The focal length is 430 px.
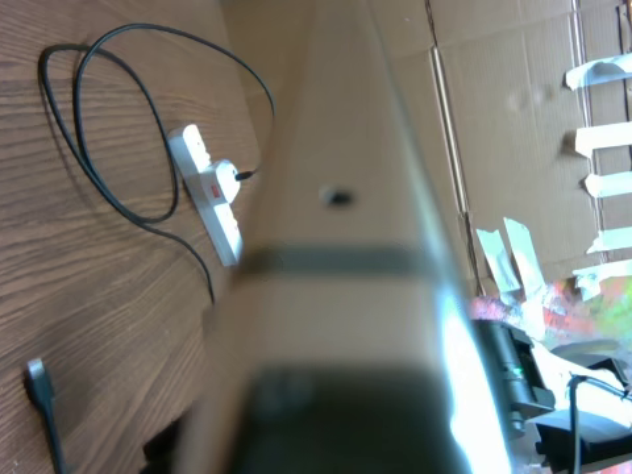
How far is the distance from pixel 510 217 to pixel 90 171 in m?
0.907

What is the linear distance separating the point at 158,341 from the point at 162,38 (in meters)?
0.426

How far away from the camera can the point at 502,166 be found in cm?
97.6

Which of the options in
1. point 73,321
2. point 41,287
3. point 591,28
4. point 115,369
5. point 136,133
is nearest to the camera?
point 41,287

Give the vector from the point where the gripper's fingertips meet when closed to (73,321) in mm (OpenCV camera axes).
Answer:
(-186, 30, 235)

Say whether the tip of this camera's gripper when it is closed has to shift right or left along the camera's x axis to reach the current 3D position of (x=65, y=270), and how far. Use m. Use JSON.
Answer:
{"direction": "left", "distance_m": 0.195}

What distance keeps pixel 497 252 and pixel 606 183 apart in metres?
0.294

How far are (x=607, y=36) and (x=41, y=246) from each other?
1.099 metres

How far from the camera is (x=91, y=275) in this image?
0.362 meters

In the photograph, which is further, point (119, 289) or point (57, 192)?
point (119, 289)

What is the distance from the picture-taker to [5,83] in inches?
12.65

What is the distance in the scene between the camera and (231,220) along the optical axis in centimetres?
63.3

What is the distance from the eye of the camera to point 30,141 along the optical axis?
1.088 feet

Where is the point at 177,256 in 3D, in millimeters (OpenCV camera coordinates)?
(-161, 22, 510)

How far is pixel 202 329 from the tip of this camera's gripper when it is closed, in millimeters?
459

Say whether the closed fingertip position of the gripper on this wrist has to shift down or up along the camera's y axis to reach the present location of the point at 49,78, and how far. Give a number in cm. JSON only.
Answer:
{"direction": "up", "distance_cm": 16.6}

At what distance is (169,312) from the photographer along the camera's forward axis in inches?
18.30

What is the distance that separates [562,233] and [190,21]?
0.924 meters

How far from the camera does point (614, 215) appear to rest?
3.193 ft

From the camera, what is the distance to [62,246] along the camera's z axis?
0.339 meters

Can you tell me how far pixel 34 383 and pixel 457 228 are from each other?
91.1 centimetres

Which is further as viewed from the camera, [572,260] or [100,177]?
[572,260]

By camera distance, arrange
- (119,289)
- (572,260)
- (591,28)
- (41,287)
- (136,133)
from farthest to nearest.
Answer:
1. (572,260)
2. (591,28)
3. (136,133)
4. (119,289)
5. (41,287)

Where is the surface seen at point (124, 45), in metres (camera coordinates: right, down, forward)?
(-0.219, -0.220, 0.501)

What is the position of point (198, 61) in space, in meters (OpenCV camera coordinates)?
(-0.196, -0.295, 0.728)

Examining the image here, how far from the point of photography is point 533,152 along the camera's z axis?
0.960m

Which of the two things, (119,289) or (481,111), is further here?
(481,111)
